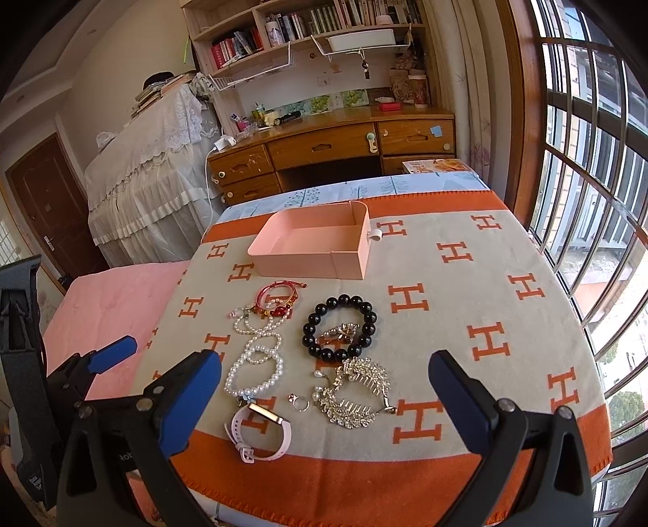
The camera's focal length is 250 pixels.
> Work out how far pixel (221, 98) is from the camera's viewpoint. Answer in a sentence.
That's 1063 mm.
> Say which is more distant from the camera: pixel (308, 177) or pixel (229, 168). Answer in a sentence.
Pixel (308, 177) is the more distant one.
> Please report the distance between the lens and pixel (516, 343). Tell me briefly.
About 210 mm.
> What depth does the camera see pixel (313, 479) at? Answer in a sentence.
It's 175 mm away.
